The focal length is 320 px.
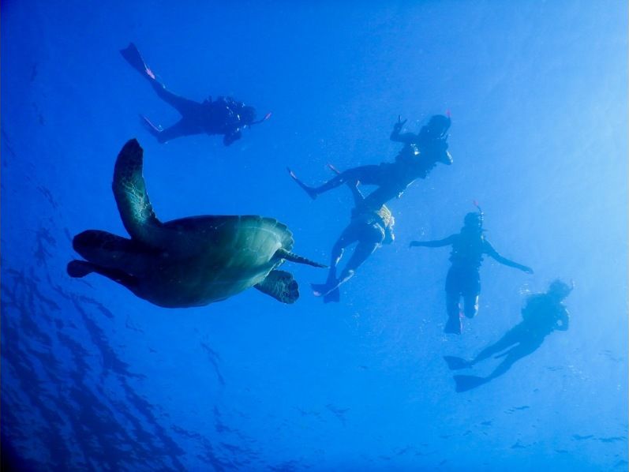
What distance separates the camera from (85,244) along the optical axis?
3254mm

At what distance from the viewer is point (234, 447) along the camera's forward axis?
85.7 feet

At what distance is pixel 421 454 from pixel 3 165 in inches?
1520

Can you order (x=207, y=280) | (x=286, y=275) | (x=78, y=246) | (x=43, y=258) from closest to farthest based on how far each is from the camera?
(x=78, y=246), (x=207, y=280), (x=286, y=275), (x=43, y=258)

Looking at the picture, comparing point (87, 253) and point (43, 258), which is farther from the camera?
point (43, 258)

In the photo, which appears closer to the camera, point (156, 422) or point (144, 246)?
point (144, 246)

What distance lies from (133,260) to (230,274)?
1144 mm

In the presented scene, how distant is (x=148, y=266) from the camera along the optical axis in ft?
12.1

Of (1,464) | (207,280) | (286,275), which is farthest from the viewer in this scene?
(1,464)

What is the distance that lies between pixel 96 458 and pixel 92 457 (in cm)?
31

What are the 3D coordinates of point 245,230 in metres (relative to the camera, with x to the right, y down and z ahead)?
(-0.80, -0.07, 3.78)

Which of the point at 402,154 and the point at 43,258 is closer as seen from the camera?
the point at 402,154

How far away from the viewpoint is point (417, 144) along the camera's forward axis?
38.1 ft

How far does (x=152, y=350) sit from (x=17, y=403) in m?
11.5

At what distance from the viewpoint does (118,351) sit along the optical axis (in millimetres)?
22803

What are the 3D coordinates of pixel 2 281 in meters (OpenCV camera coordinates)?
(-21.54, 3.13, 22.29)

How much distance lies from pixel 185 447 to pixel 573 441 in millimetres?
33350

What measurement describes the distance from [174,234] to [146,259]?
46 centimetres

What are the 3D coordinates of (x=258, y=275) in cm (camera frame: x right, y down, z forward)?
(-83, 59, 480)

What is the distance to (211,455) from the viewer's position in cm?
2623

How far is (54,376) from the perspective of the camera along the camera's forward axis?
23.1m

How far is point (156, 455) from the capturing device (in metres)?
25.1

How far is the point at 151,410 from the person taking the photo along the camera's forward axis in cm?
2396
